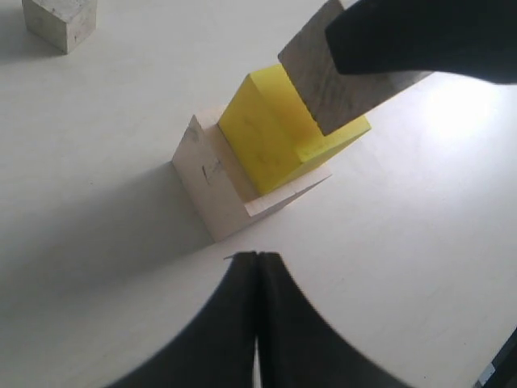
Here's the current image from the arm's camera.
If the gripper moves 5 centimeters in the direction it points, is it still short of the yellow cube seen at [273, 135], or not?
1: Yes 2: No
=> 1: Yes
Question for the scene: gripper goes 11 centimeters ahead in its facing direction — is the small greyish-beige cube seen at [63, 22] still beyond it?
1: Yes 2: No
=> 1: Yes
What lateral correction lines the TCP up with the small greyish-beige cube seen at [63, 22]?
1: right: 14.9 centimeters 2: left: 14.9 centimeters
=> 2: left: 14.9 centimeters
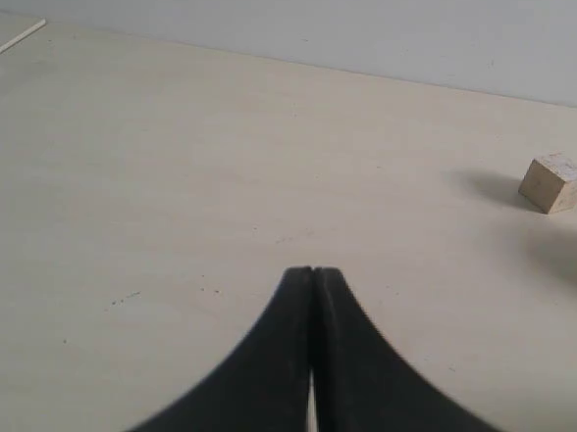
If the gripper moves 60 centimeters in the direction it points, is it still short of the small greyish-beige cube, or not?
1: No 2: Yes
=> 1: No
What lateral correction lines the TCP up with the small greyish-beige cube?
1: left: 22.2 centimeters 2: right: 22.2 centimeters
=> 2: right: 22.2 centimeters
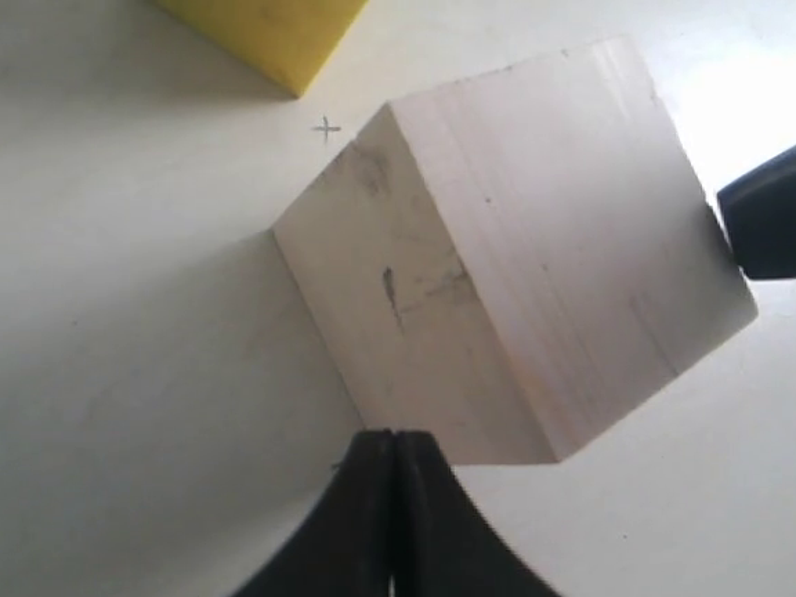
If the gripper moves 20 centimeters in the direction it points, is it still short of the yellow cube seen at [286, 38], or not?
1: Yes 2: No
=> 2: No
What lateral correction lines the TCP up with the tan cube seen at [510, 261], in centimetres?
=> Right: 2.0 centimeters.
